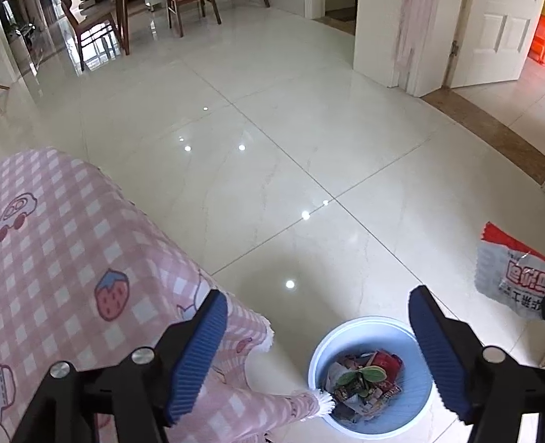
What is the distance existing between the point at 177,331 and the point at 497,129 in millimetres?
1768

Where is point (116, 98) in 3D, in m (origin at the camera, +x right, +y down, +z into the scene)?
(-1.047, -0.780, 1.739)

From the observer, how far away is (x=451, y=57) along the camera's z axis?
1.361m

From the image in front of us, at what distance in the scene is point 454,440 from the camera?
580 millimetres

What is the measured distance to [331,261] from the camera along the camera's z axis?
959mm

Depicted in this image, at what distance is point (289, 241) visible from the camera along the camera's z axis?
101.6 cm

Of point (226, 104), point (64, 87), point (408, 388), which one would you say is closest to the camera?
point (408, 388)

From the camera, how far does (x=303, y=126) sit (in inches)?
53.30

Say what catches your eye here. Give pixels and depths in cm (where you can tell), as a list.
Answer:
- bin [415,418]
- floor [314,158]: 122.6 cm

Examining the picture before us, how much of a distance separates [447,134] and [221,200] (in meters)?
1.067

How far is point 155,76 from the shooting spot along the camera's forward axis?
1.832 m

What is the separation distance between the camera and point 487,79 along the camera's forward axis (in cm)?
152.3

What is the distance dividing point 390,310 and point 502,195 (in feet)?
2.421

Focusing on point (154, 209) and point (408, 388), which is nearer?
point (408, 388)

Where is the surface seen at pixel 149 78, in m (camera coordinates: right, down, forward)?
(-0.859, -0.941, 1.828)

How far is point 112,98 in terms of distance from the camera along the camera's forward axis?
1749 millimetres

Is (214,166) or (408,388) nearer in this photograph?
(408,388)

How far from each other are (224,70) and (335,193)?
1.172 meters
